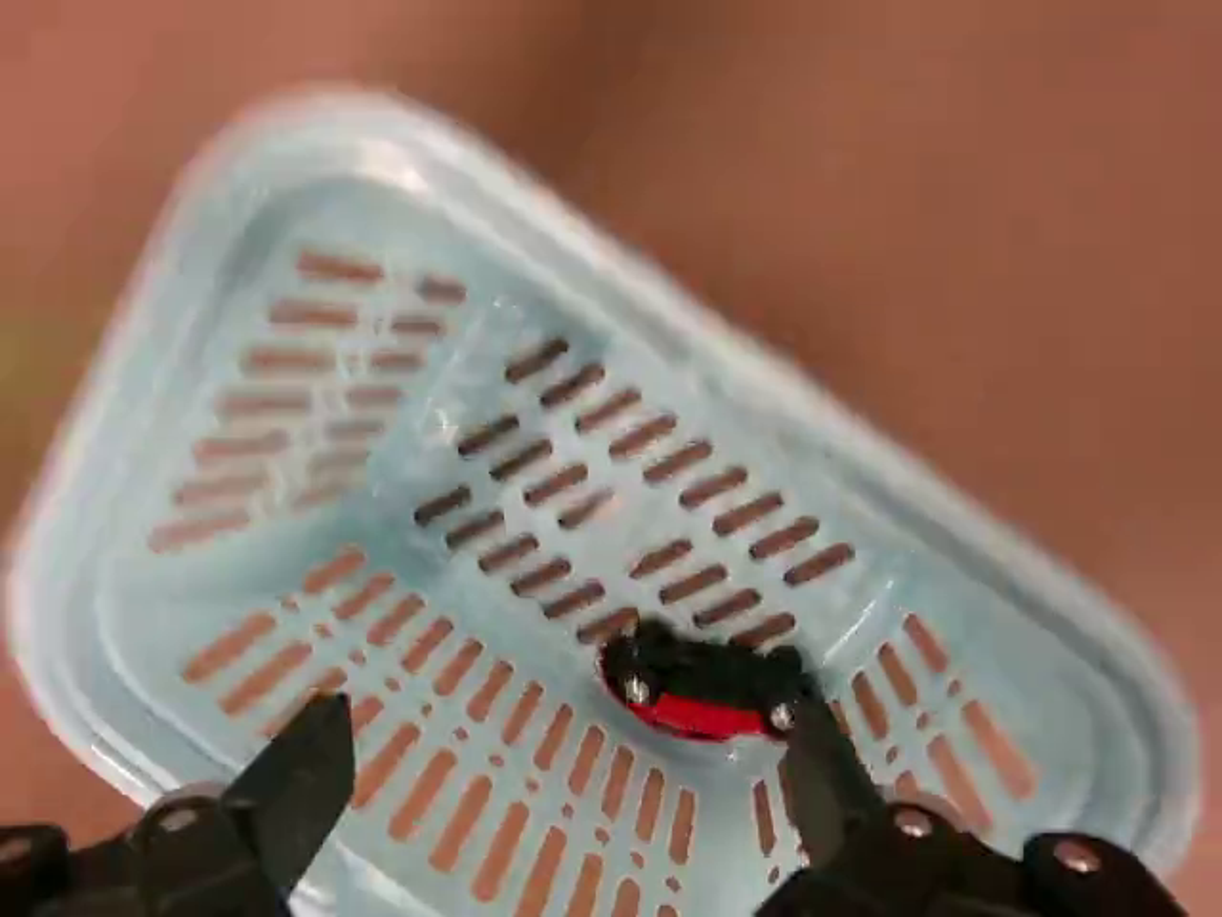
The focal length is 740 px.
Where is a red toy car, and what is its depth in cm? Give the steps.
Pixel: (711, 692)
Edge pixels: (694, 739), (713, 643)
Span in pixels = √((713 - 694)² + (739 - 643)²) = 98 px
Real span ≈ 5.2 cm
Depth = focal length × real span / span in pixels = 740 × 5.2 / 98 = 39.3 cm
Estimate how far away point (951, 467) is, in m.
0.358
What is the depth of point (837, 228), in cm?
34.6
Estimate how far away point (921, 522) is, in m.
0.189
